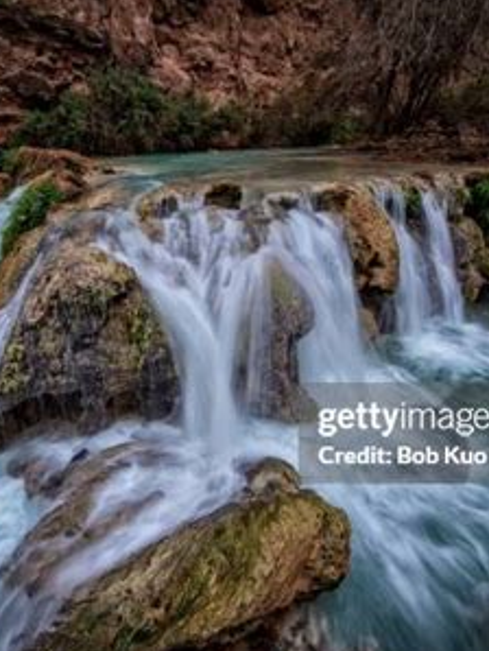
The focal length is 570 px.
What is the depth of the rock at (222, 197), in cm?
533.6
